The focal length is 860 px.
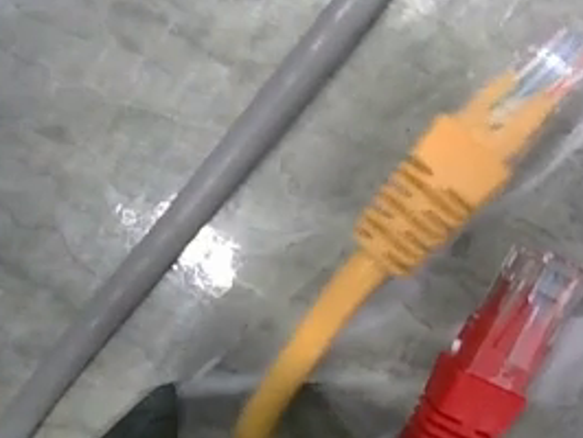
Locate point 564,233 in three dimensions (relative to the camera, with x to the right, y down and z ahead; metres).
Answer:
(0.043, 0.002, 0.138)

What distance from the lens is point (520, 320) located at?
135mm

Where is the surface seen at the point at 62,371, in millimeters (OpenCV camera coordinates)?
(-42, 28, 154)

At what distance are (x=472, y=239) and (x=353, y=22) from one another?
3.9 cm

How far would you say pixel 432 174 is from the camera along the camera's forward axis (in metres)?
0.124

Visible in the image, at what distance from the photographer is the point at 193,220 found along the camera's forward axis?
5.75 inches

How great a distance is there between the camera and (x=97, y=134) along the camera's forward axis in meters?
0.146

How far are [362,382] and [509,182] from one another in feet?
0.135

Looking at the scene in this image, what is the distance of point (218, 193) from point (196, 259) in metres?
0.012

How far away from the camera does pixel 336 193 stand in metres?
0.142

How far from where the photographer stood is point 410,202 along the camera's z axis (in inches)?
4.95

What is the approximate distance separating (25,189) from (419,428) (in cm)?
7.8

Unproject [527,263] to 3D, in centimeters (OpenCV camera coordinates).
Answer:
(3.7, 0.7, 13.8)

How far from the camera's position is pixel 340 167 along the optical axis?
0.464 feet

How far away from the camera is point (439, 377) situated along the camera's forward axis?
13.6 centimetres

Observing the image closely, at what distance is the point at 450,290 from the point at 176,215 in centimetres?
4.7

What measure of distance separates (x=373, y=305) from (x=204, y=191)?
0.034 m

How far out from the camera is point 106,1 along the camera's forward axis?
142 mm
